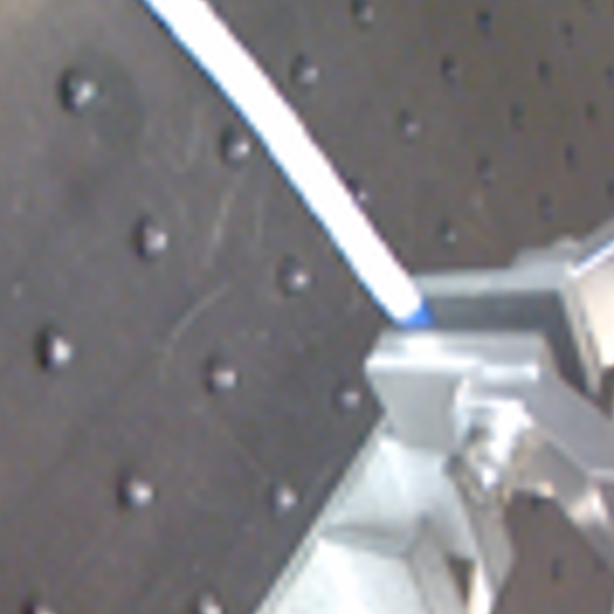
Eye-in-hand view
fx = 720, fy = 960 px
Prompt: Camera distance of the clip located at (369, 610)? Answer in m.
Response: 0.157 m from the camera.

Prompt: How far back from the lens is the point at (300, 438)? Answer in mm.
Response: I'd say 155 mm.

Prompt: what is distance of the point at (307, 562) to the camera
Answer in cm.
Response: It's 15.2 cm away.

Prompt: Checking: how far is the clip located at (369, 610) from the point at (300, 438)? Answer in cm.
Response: approx 3.4 cm

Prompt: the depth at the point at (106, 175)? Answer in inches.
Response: The point at (106, 175) sits about 5.0 in away.

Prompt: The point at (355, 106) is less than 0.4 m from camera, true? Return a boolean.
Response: true

